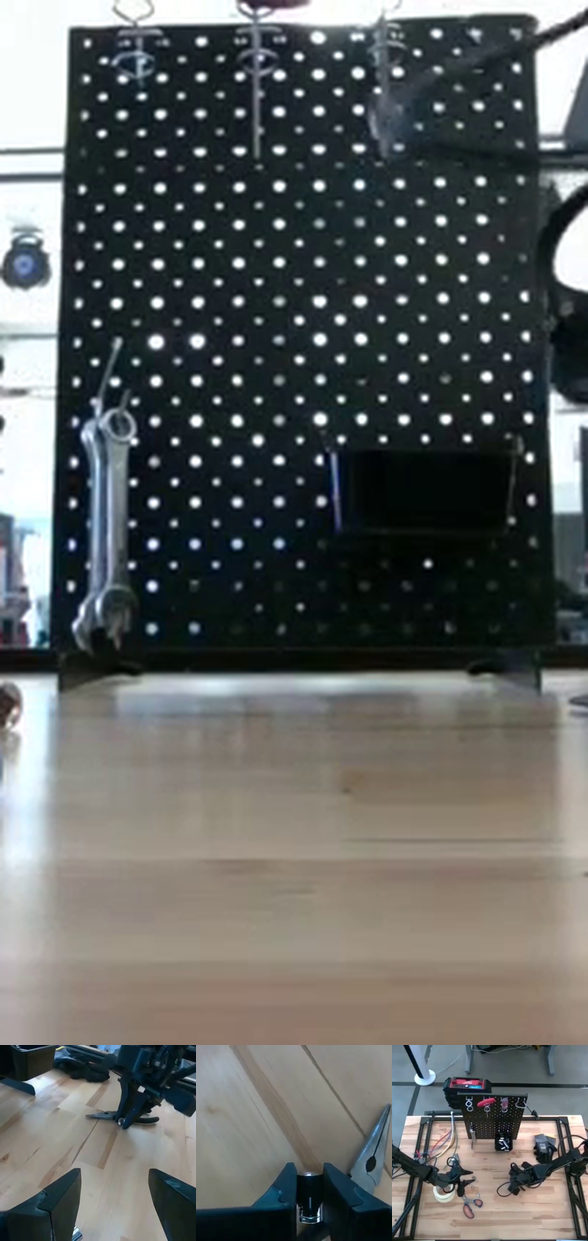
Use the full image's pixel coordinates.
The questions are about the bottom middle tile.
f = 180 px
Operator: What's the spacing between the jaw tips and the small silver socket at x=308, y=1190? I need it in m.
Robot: 0.017 meters
